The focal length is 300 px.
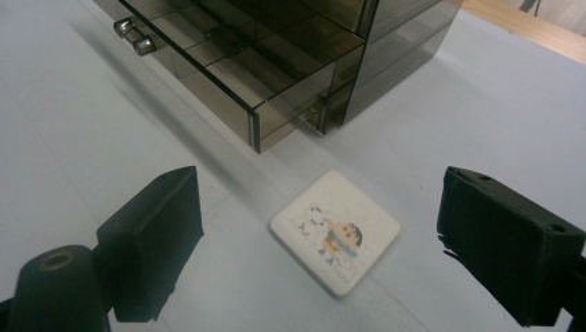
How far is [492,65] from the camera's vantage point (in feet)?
0.909

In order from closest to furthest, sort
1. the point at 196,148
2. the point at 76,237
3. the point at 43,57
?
the point at 76,237 < the point at 196,148 < the point at 43,57

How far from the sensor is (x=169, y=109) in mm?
228

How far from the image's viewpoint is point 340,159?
211mm

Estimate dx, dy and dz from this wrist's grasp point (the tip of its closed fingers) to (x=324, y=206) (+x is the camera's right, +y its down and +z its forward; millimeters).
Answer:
(11, 19, 73)

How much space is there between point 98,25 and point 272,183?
0.238 meters

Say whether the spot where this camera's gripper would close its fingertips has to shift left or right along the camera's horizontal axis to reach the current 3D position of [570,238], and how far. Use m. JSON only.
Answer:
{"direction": "right", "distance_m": 0.048}

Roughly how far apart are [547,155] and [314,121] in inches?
6.97

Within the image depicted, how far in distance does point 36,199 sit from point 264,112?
15.6cm

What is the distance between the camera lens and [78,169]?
0.644 ft

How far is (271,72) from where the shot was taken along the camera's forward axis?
226mm

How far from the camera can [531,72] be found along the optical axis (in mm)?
275

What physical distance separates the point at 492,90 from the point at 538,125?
45mm

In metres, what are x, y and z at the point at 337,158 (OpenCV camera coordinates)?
(0.032, -0.005, 0.211)

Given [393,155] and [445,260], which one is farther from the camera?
[393,155]

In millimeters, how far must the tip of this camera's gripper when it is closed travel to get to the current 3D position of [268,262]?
78

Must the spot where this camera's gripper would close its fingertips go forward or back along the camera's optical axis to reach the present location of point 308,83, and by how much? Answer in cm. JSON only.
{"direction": "forward", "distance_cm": 5.1}

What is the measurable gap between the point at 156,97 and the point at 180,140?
49 millimetres

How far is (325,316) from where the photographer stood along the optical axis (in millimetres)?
157

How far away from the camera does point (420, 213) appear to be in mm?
192

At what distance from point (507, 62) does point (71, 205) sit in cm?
37.3

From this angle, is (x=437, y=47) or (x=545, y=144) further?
(x=437, y=47)

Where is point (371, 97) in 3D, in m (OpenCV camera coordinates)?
(0.060, -0.052, 0.228)

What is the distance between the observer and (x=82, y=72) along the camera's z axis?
246mm

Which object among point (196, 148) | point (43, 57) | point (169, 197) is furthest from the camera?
point (43, 57)

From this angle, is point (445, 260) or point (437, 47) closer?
point (445, 260)

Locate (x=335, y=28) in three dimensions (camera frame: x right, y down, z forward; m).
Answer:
(0.025, -0.080, 0.175)
